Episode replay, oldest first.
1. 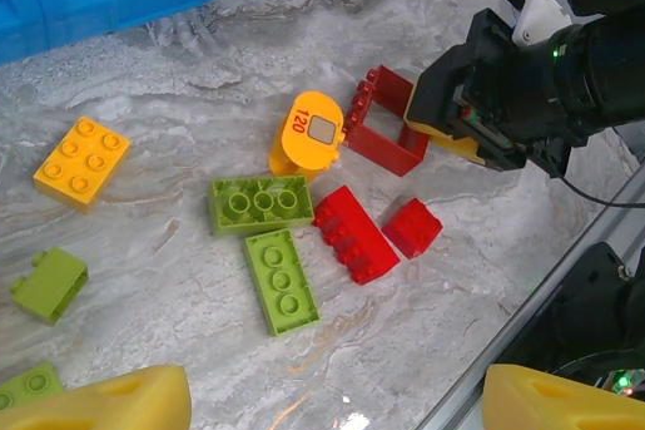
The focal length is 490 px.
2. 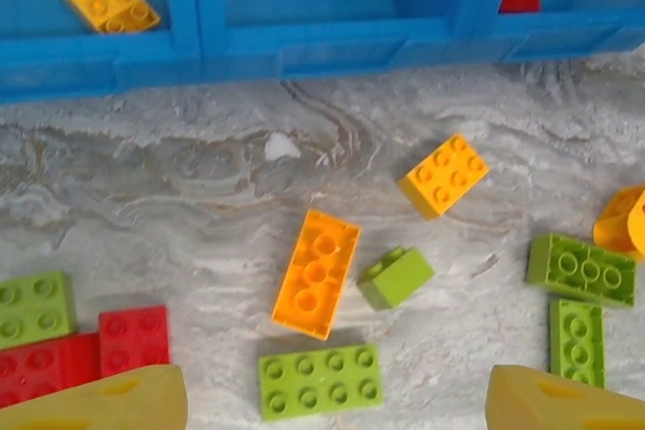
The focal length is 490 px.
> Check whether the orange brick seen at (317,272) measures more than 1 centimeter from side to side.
Yes
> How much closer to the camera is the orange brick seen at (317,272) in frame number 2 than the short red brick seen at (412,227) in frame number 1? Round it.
9 centimeters
